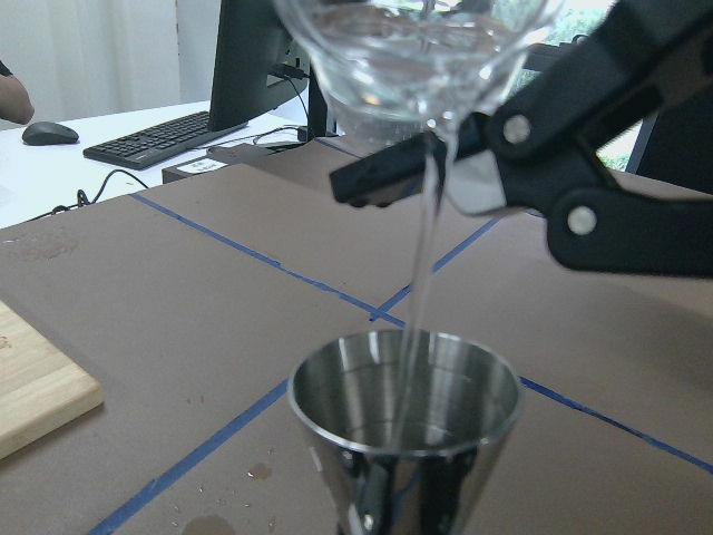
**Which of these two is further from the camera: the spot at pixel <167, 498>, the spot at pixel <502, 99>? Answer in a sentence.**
I think the spot at pixel <167, 498>.

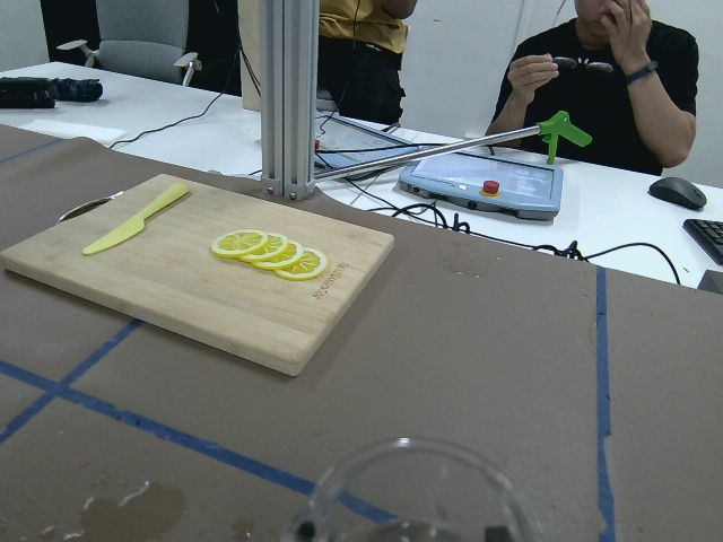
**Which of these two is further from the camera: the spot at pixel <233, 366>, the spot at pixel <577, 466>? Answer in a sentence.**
I think the spot at pixel <233, 366>.

